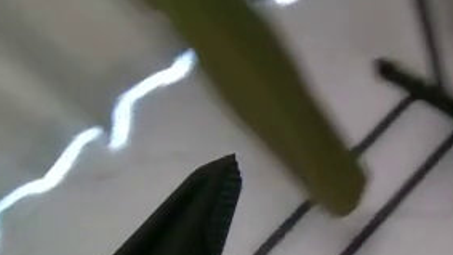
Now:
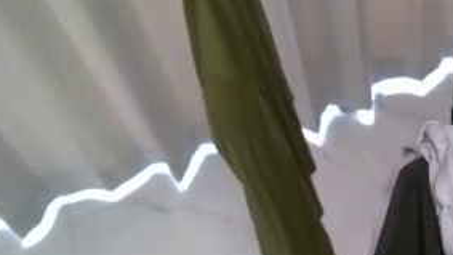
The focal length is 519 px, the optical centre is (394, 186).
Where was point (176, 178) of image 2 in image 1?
[109, 138]
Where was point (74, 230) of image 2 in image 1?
[19, 234]
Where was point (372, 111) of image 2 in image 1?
out of view
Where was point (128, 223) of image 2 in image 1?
[77, 203]
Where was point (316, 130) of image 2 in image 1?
hidden
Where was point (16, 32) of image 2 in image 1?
out of view
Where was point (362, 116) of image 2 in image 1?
out of view
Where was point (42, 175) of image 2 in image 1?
out of view
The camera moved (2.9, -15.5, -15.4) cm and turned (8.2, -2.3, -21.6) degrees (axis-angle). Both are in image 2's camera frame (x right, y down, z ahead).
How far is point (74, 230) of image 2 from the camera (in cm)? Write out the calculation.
In image 1: (19, 234)
Lens distortion: too large to triangulate
Depth by eye: about 136.9 cm
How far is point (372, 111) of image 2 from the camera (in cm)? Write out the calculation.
In image 1: out of view, so can't triangulate
Depth by eye: about 160.2 cm
